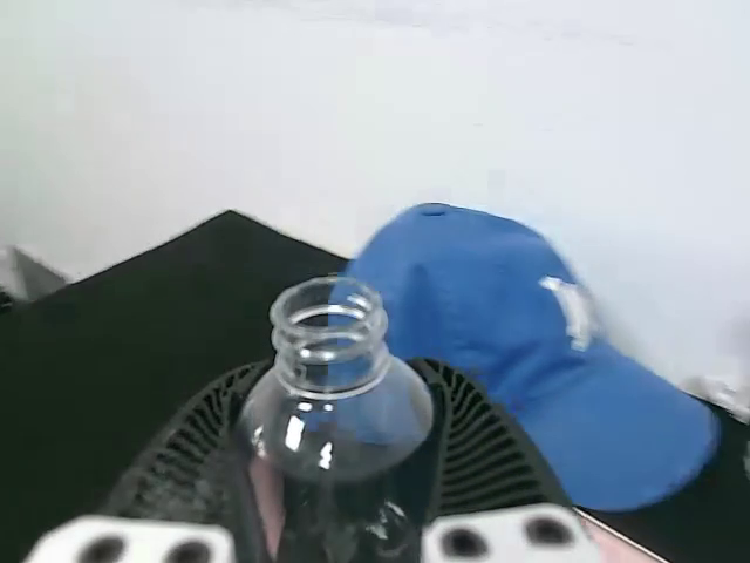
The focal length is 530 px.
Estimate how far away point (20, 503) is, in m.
0.293
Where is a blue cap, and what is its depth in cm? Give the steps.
Position in the image: (517, 352)
Endpoints: (393, 219), (669, 496)
Size in pixels = √((669 - 393)² + (496 - 219)²) = 391 px
Physical size ≈ 21.9 cm
Depth = focal length × physical size / size in pixels = 530 × 21.9 / 391 = 29.7 cm
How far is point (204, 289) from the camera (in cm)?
44.9
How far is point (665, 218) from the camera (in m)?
0.354
